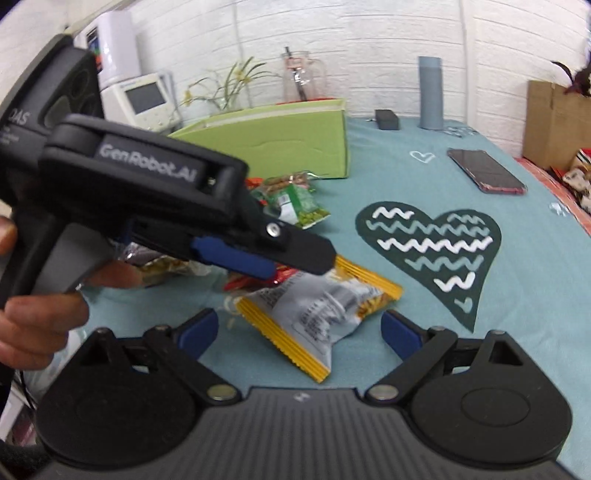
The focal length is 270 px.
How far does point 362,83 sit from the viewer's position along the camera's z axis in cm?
68.4

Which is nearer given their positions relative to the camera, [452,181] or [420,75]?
[452,181]

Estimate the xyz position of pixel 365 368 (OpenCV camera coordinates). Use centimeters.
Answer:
(3.5, 6.9, 14.2)

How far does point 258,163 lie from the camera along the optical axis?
1.170 ft

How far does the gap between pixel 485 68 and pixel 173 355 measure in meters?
0.916

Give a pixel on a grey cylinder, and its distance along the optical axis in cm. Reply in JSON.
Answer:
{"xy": [430, 92], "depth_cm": 52.1}

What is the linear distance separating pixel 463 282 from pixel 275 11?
85.8 cm

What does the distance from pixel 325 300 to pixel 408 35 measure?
2.603 feet

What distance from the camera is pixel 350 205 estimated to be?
0.963 feet

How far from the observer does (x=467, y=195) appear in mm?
285

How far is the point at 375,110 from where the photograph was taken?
65.9 cm

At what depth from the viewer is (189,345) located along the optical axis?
0.096 meters

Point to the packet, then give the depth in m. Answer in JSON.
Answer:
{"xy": [318, 307], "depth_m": 0.149}

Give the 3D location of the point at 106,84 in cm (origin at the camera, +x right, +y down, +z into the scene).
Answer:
(-63.8, -52.4, 60.0)

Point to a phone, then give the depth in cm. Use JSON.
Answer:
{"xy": [484, 170], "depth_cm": 32.5}

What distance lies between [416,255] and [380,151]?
0.286 metres

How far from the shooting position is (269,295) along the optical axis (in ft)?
0.526

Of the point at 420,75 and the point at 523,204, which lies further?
the point at 420,75

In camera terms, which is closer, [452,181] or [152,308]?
[152,308]

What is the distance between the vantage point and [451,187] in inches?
12.02
